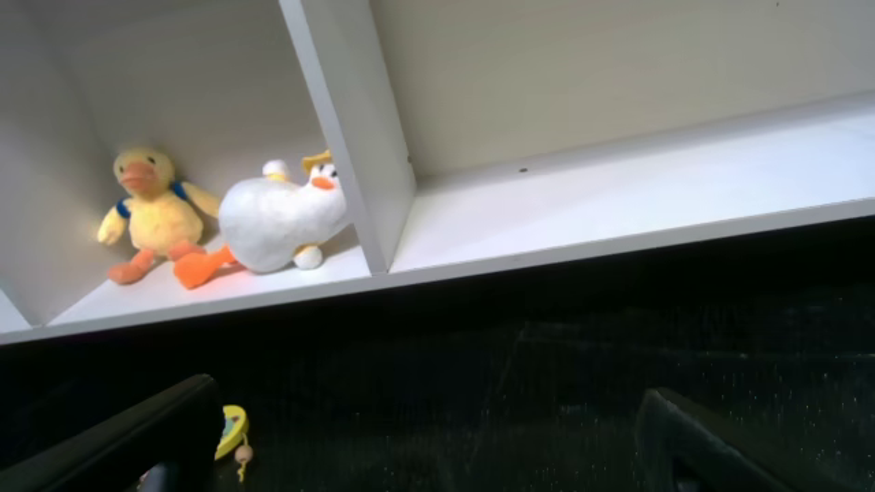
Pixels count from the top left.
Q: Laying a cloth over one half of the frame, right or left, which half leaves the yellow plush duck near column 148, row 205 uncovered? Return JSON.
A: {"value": "right"}
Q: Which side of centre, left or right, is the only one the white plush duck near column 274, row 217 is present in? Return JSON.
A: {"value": "left"}
